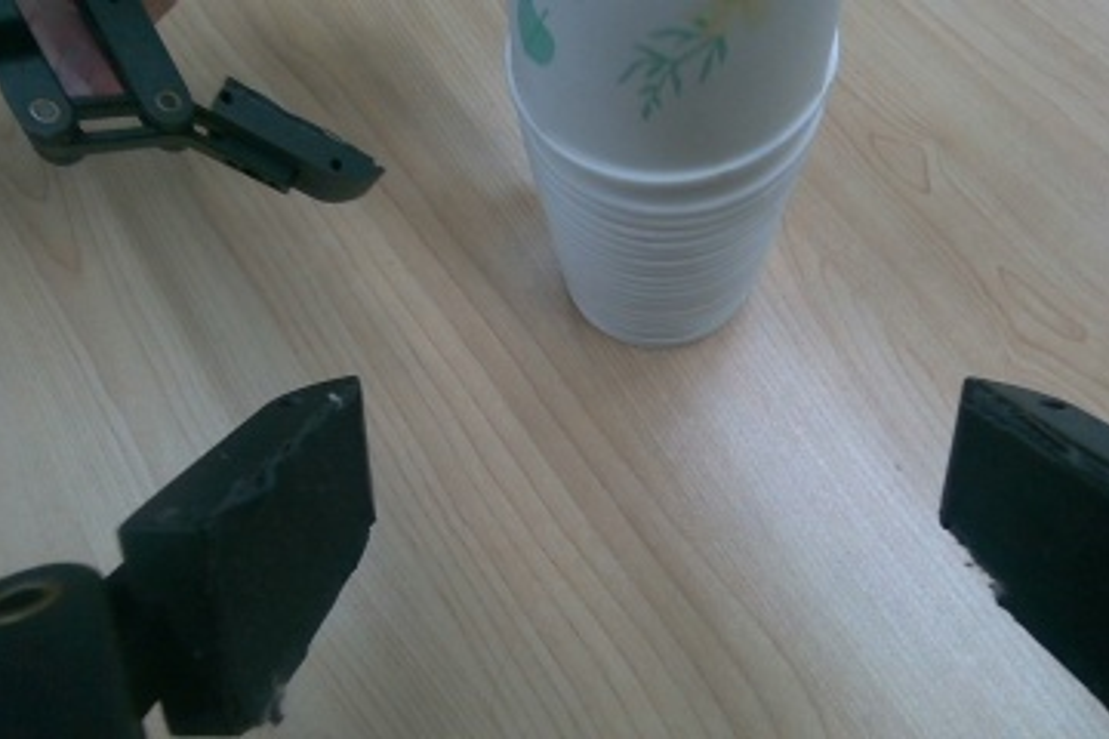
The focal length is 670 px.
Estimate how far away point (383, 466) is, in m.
0.236
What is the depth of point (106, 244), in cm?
27.1
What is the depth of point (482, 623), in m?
0.219
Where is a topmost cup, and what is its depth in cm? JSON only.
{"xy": [663, 84], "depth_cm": 11.7}
